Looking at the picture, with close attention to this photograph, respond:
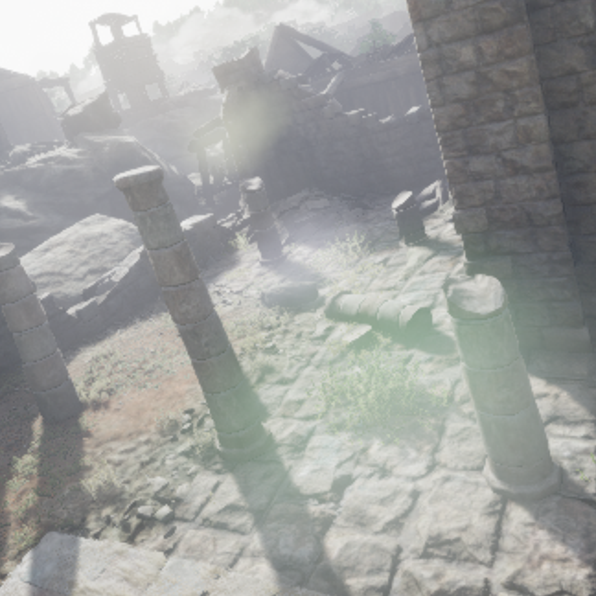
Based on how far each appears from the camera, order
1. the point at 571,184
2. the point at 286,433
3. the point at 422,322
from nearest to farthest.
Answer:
the point at 571,184
the point at 286,433
the point at 422,322

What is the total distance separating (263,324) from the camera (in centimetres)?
1175

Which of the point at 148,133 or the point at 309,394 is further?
the point at 148,133

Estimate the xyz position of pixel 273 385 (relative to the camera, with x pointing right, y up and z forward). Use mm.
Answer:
(-422, -1297, 9688)

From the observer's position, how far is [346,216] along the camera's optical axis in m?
17.3

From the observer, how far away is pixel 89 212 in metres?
22.4

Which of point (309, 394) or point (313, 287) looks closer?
point (309, 394)

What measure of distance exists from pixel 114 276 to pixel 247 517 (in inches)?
352

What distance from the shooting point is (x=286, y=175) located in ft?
66.3

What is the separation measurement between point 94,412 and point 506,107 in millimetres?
7690

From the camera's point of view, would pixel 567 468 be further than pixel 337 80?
No

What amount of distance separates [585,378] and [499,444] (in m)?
2.26

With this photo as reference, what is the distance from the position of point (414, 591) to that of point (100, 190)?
20.0m

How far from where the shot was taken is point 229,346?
7.77 meters

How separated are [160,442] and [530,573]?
503cm

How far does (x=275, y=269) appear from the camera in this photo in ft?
49.5

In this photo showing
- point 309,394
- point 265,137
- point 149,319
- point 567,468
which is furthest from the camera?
point 265,137

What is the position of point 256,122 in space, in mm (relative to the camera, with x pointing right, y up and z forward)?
(-1434, 6073, 19443)

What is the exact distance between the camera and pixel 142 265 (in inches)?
590

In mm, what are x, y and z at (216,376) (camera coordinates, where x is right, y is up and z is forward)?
(-1050, -923, 7643)

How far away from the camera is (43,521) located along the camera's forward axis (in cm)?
765

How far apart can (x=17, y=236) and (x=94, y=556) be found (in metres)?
16.1

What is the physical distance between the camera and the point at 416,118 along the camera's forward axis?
17.4m
